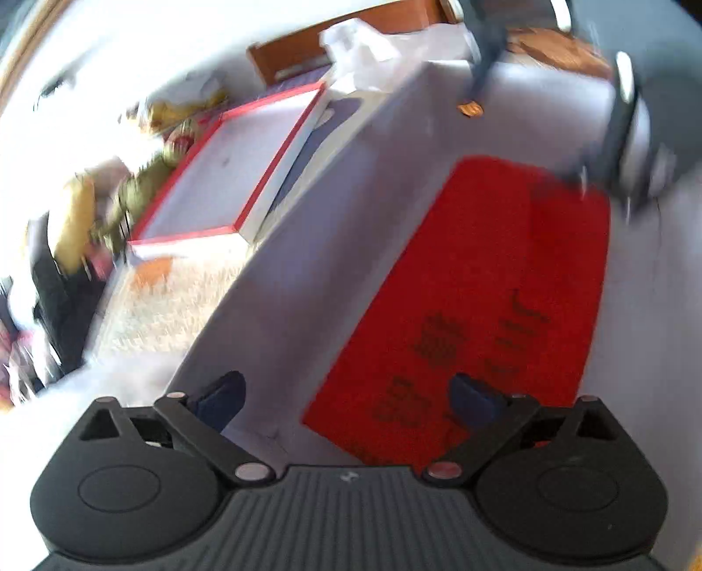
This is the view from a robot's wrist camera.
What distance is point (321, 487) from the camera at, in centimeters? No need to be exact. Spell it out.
Six centimetres
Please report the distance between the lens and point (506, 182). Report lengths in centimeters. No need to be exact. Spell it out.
Twenty centimetres
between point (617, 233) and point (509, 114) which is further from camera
Point (509, 114)
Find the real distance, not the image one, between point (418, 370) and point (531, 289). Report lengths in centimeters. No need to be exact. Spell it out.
Eight centimetres
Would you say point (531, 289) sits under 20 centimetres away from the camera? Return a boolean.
True
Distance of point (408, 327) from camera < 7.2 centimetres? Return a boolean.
False
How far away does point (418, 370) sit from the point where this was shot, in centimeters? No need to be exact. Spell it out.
Sixteen centimetres
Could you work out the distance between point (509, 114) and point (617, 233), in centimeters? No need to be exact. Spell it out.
Thirteen centimetres
